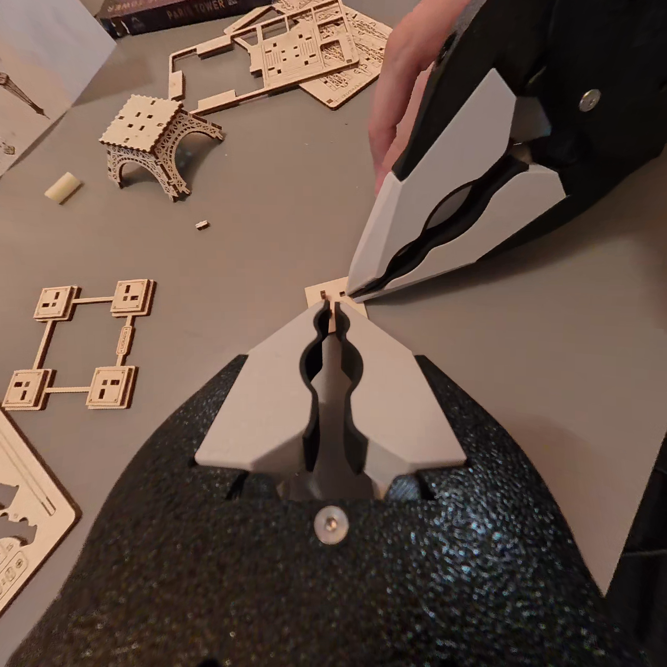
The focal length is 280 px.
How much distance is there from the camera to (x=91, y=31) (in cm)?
22.4

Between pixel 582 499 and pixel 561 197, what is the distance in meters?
0.129

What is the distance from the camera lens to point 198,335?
17.3cm

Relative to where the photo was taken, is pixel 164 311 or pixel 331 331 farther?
pixel 164 311

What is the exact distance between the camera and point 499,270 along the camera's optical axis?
0.159 m

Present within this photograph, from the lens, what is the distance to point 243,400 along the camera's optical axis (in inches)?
3.15

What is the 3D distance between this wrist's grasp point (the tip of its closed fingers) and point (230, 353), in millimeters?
68

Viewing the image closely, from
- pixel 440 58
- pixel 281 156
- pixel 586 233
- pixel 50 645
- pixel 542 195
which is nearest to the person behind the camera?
pixel 50 645

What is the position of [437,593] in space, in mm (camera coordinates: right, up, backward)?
(16, -39, -42)

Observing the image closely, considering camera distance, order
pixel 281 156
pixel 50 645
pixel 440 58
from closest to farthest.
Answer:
pixel 50 645 < pixel 440 58 < pixel 281 156

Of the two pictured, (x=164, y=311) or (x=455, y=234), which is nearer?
(x=455, y=234)

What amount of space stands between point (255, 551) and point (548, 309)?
170 mm

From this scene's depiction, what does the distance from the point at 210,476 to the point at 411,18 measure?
0.168 metres

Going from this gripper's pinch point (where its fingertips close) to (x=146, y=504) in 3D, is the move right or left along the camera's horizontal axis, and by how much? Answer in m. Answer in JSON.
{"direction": "left", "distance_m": 0.038}

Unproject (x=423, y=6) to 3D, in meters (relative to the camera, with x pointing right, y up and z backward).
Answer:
(0.034, 0.123, -0.105)

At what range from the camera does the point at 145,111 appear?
0.199 m

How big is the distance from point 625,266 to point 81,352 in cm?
32.3

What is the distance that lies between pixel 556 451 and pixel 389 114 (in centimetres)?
17.2

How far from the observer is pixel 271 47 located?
24.2 cm

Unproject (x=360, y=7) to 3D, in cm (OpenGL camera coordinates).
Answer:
(2.4, 29.3, -25.1)

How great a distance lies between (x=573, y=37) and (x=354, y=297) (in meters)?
0.116

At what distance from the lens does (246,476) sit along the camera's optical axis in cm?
6.2

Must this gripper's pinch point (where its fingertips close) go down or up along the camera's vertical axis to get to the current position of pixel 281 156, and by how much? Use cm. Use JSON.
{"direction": "up", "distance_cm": 11.8}

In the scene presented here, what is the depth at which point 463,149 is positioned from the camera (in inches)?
4.01

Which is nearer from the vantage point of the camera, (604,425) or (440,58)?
(440,58)

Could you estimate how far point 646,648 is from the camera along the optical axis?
0.142 metres

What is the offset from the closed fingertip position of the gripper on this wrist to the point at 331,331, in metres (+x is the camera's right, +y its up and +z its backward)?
(-0.001, -0.013, -0.006)
